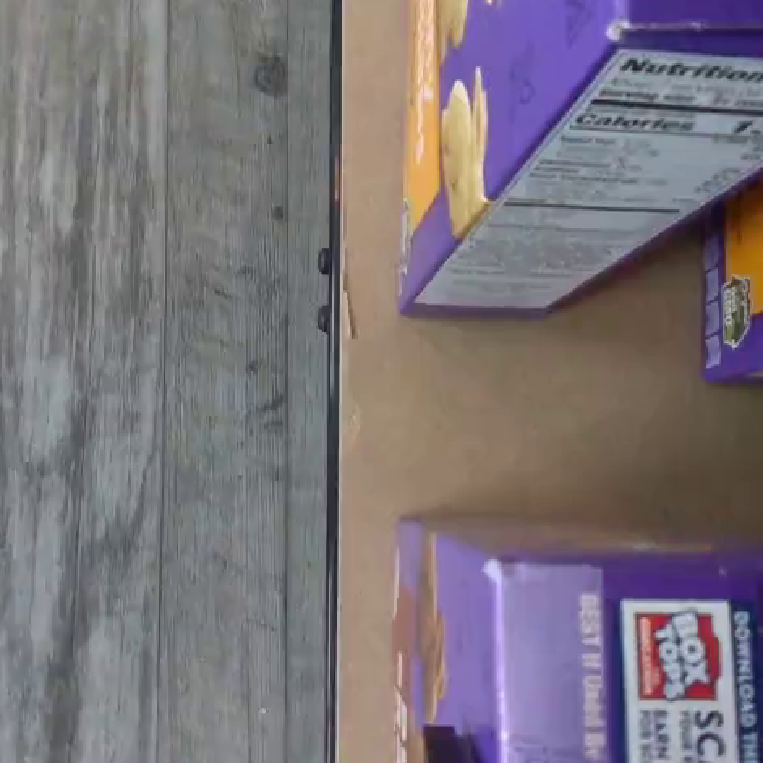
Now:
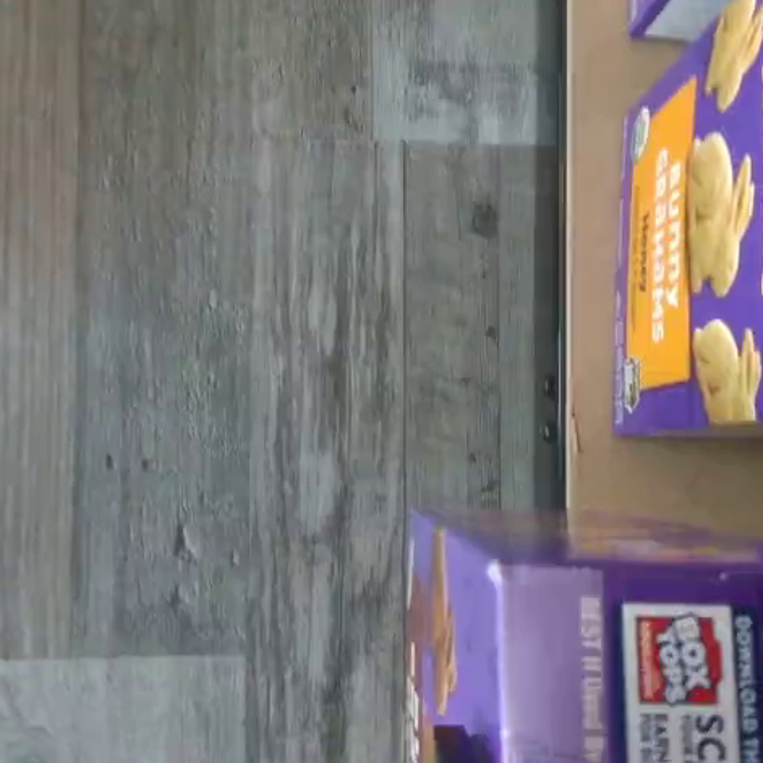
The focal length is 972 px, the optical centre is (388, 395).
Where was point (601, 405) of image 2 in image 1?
[383, 276]
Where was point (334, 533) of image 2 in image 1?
[69, 460]
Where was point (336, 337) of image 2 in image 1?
[75, 215]
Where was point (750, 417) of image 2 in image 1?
[480, 196]
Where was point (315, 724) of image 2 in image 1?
[36, 704]
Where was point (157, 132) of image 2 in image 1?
out of view
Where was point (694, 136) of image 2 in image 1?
out of view
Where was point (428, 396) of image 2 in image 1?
[196, 289]
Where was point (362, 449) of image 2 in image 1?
[108, 355]
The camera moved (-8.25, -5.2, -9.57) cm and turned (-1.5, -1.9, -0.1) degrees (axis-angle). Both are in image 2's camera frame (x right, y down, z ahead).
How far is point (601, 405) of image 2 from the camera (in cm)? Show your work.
Match in image 1: (383, 276)
Lens distortion: small
Corrected for the turn = (383, 276) rotated by (1.5, 1.9, 0.1) degrees = (416, 250)
Parallax in x = 416 - 601 = -185 px
Pixels from centre = 416 - 388 = 28 px
Depth = (focal length × move right - pixels from centre × move ahead) / parallax = (972 × (-8.25) - 28 × (-9.57)) / (-185) = (-8019 - (-267.96)) / (-185) = -7751.04 / (-185) = 41.9 cm
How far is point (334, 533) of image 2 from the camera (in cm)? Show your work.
Match in image 1: (69, 460)
Lens distortion: small
Corrected for the turn = (69, 460) rotated by (1.5, 1.9, 0.1) degrees = (105, 433)
Parallax in x = 105 - 334 = -229 px
Pixels from centre = 105 - 388 = -283 px
Depth = (focal length × move right - pixels from centre × move ahead) / parallax = (972 × (-8.25) - (-283) × (-9.57)) / (-229) = (-8019 - 2708.31) / (-229) = -10727.31 / (-229) = 46.8 cm
